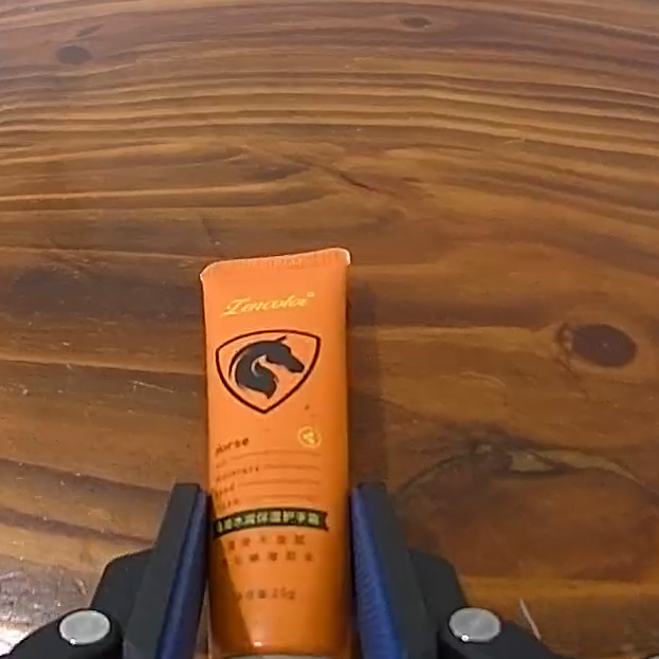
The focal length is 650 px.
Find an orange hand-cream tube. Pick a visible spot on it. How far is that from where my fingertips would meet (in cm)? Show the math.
Where the fingertips would meet: at (280, 518), depth ~ 12.9 cm
Orange hand-cream tube: at (278, 453), depth ~ 11.9 cm
Forward = object depth - fingertip depth = 11.9 - 12.9 = -1.0 cm
Right of the fingertips ~ 0.0 cm
Down from the fingertips ~ -1.6 cm
Total distance = sqrt(forward**2 + right**2 + down**2) = sqrt((-1.0)**2 + 0.0**2 + (-1.6)**2) = 1.9 cm
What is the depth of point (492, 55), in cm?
26.0
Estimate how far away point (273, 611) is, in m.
0.10
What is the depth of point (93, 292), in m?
0.18
